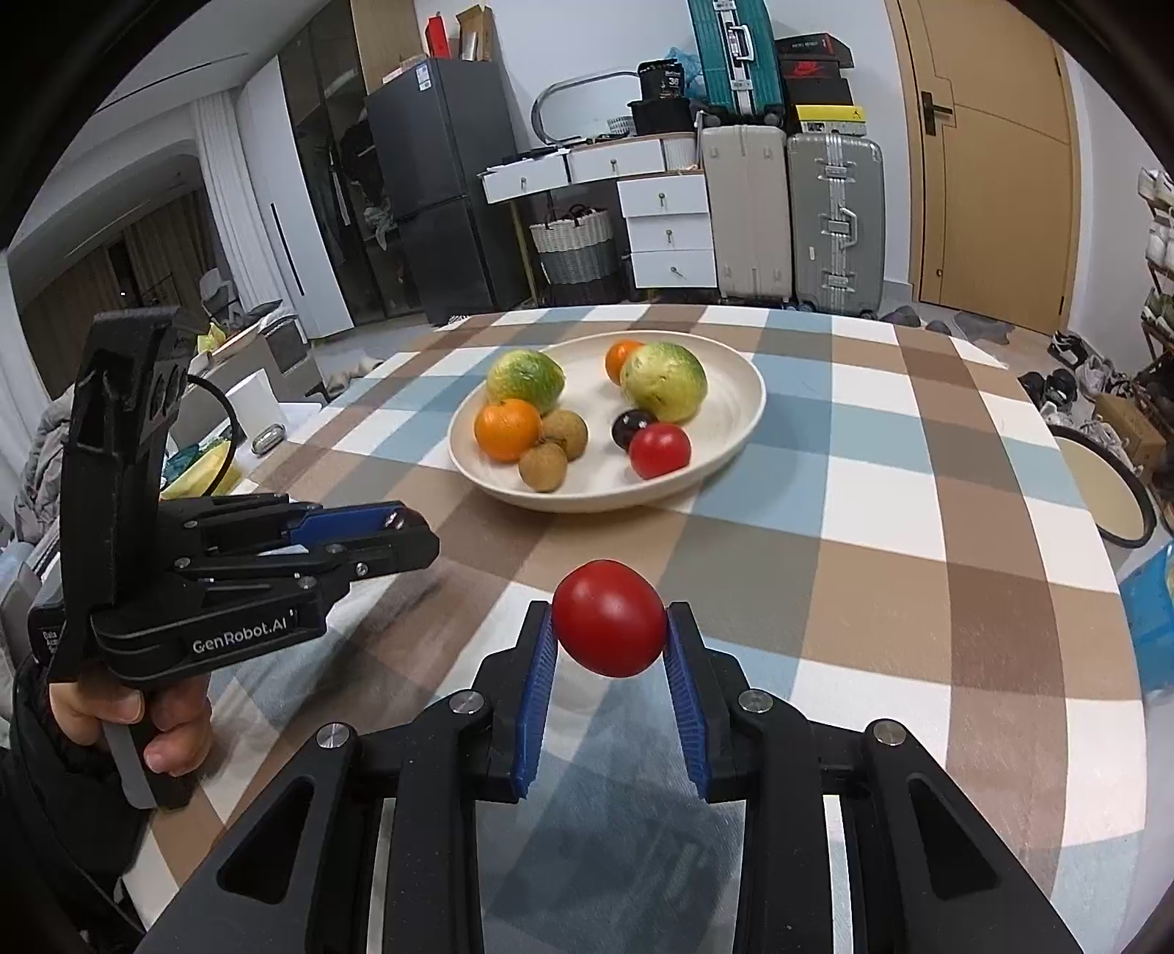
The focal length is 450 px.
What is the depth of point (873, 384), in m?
0.281
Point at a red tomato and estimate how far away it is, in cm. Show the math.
Position in the image: (609, 617)
Opposite edges: (566, 576), (652, 662)
Span in the image = sqrt((652 - 566)^2 + (662 - 576)^2) = 122 px
Physical span ≈ 3.1 cm
Depth = focal length * physical span / span in the image = 450 * 3.1 / 122 = 11.4 cm
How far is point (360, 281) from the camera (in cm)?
223.3
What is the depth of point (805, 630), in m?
0.161
